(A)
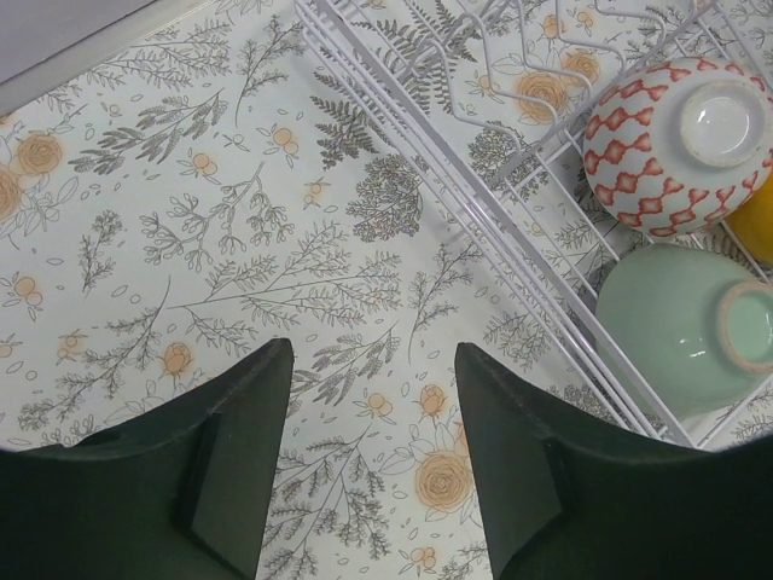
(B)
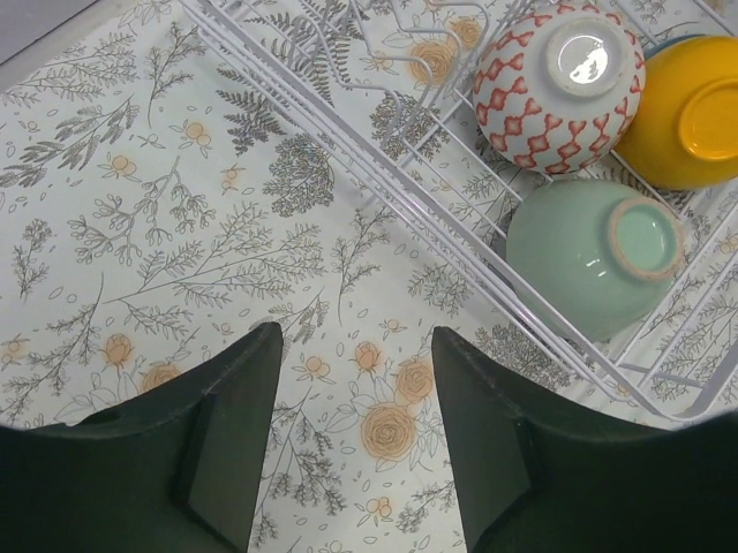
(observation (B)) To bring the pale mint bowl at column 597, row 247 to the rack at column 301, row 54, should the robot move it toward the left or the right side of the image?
left
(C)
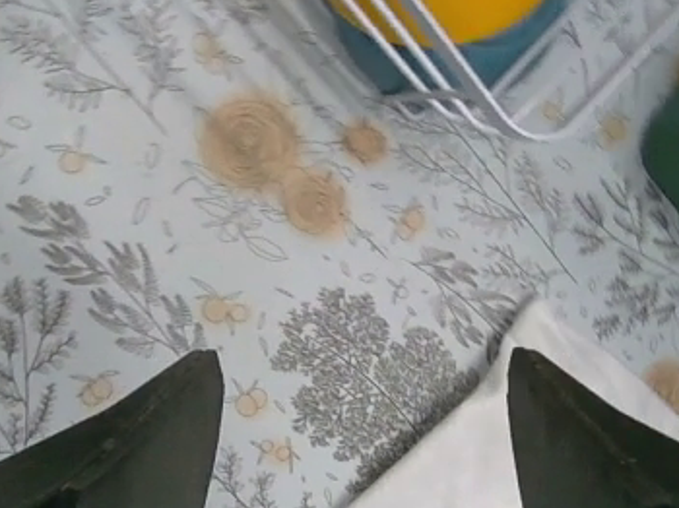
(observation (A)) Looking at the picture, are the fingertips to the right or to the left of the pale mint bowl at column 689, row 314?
left
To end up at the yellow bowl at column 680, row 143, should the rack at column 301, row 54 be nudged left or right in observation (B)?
right
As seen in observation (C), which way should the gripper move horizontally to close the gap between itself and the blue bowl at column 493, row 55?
right
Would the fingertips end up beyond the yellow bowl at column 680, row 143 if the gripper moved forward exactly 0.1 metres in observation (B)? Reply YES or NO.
NO
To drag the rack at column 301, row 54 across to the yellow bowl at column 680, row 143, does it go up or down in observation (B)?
down
